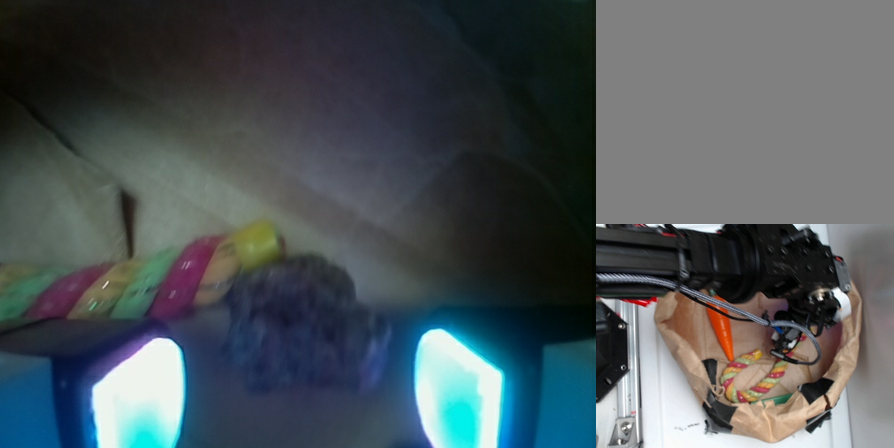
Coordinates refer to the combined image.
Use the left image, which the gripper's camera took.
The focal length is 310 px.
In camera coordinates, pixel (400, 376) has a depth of 85mm.
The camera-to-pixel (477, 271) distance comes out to 82mm.
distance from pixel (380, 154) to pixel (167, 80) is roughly 62mm
